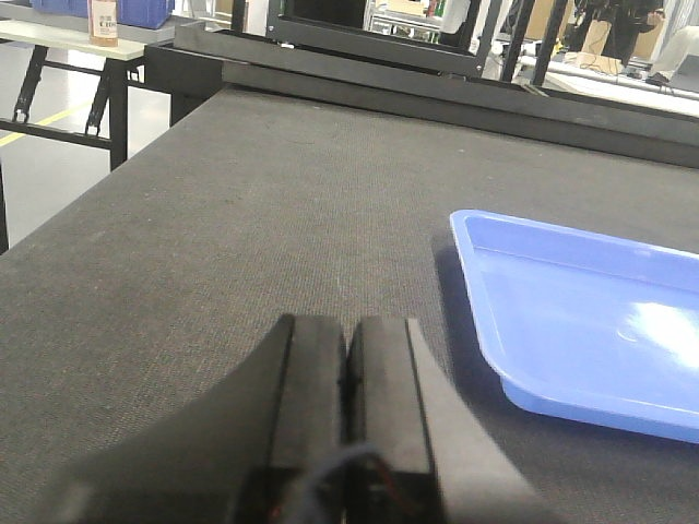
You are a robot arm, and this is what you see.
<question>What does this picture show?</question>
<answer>A gripper's fingers point out over a dark fabric-like surface with a shiny blue tray on the right and a cluttered workspace behind.</answer>
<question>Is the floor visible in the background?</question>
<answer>Yes, on the left.</answer>
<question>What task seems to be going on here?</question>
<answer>The gripper is poised over the work surface holding nothing visible, so the exact task isn't clear.</answer>
<question>At what distance from the camera does the bottle @ x=104, y=20 appear?</question>
<answer>Approximately 1.324 m.</answer>
